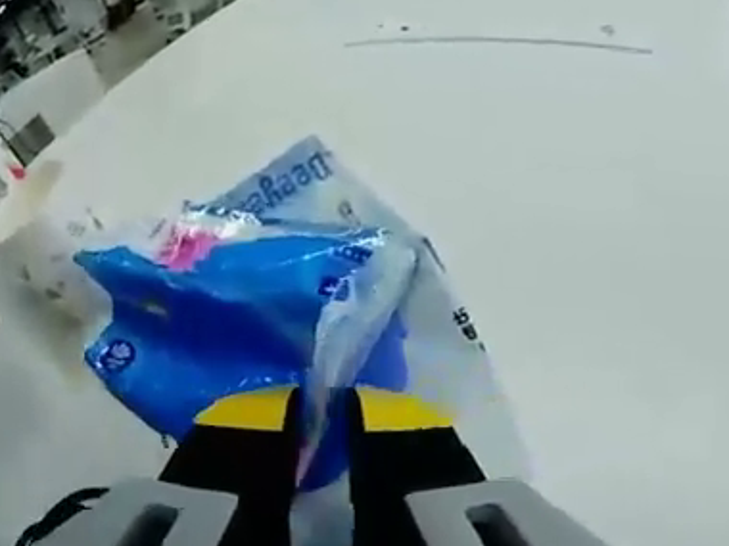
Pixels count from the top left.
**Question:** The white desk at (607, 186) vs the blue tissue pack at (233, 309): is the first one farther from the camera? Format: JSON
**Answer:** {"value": true}

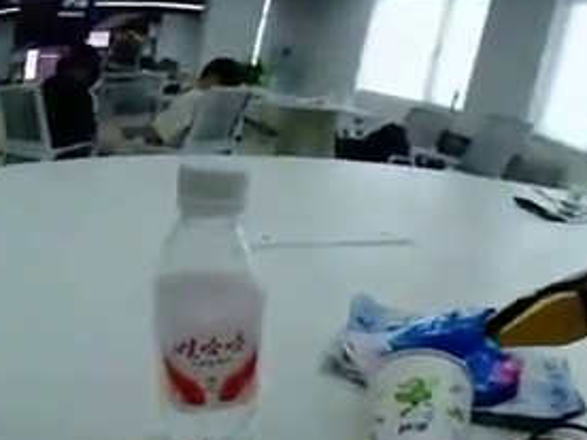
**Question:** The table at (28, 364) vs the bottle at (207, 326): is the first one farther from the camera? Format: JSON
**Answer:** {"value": true}

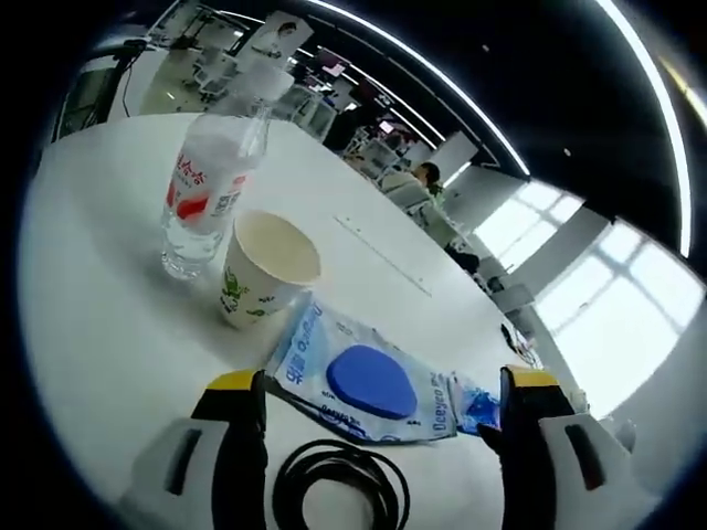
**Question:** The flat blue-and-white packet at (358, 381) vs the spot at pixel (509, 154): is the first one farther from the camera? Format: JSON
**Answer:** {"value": false}

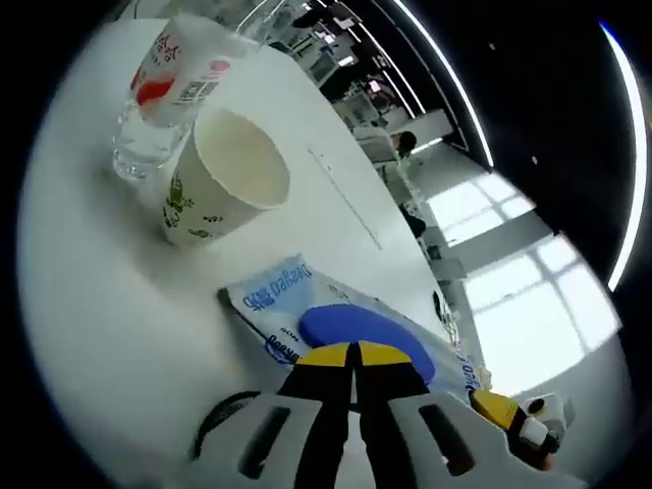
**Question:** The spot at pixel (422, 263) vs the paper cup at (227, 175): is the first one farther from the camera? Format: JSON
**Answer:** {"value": true}

